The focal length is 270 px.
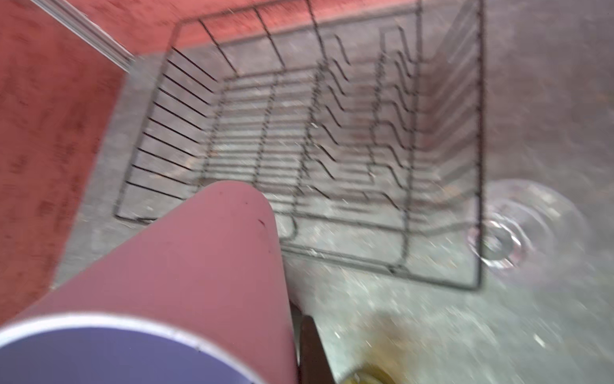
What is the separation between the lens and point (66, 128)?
0.607 metres

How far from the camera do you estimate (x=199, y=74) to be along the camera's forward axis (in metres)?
0.570

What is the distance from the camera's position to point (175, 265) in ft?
0.224

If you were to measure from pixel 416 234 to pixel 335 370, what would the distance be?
18.5cm

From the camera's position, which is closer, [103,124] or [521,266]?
[521,266]

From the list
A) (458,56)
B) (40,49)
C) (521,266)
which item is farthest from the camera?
(40,49)

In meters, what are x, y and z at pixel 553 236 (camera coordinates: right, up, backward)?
(0.259, -0.044, -0.303)

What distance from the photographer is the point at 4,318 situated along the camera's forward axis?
53.3 cm

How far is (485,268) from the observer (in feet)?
1.035

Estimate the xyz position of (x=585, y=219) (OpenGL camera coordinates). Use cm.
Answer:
(28.7, -2.5, -29.9)

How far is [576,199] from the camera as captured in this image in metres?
0.305

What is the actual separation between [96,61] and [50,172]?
294mm

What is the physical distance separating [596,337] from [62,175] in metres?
0.947

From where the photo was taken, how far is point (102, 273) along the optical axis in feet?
0.202

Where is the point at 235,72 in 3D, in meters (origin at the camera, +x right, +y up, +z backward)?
(-0.148, 0.231, -0.528)

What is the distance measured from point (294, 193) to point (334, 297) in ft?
0.490

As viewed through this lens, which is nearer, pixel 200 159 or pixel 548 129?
pixel 548 129

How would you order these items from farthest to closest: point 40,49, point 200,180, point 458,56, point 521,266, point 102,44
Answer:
point 102,44 > point 40,49 > point 200,180 > point 458,56 > point 521,266

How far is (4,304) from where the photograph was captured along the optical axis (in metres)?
0.531

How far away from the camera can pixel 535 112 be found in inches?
13.29

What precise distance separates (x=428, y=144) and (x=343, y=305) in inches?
9.06

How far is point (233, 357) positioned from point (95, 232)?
0.671 meters

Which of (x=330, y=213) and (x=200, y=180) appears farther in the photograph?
(x=200, y=180)
